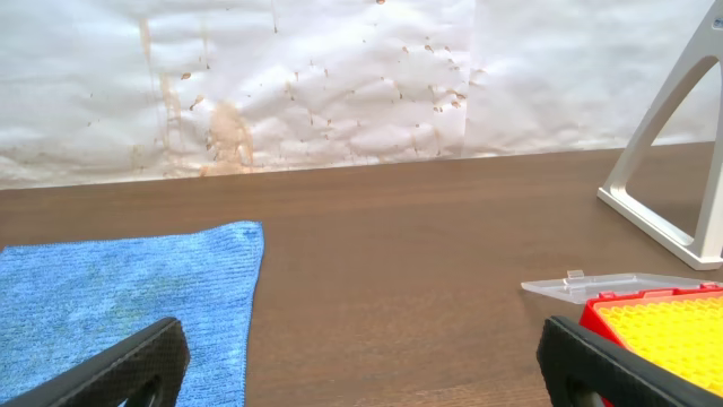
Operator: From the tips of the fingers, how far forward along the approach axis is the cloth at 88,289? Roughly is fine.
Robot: approx. 20 centimetres
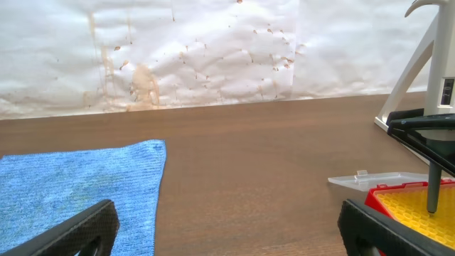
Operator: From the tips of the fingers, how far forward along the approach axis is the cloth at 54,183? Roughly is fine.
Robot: approx. 19 centimetres
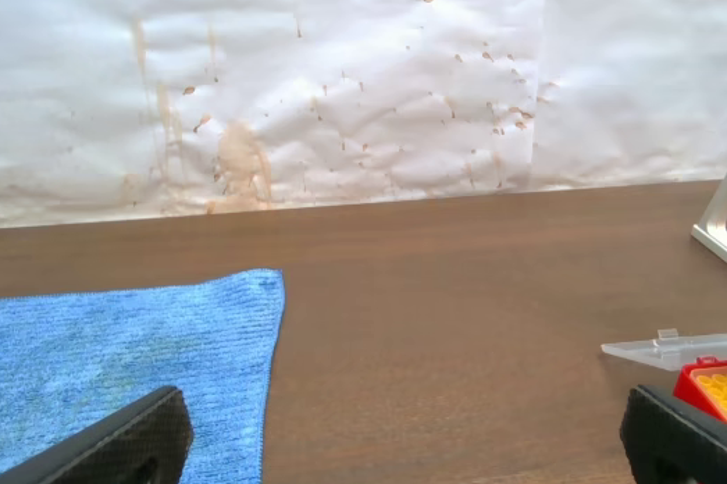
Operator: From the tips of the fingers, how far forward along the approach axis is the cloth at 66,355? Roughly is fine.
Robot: approx. 19 centimetres
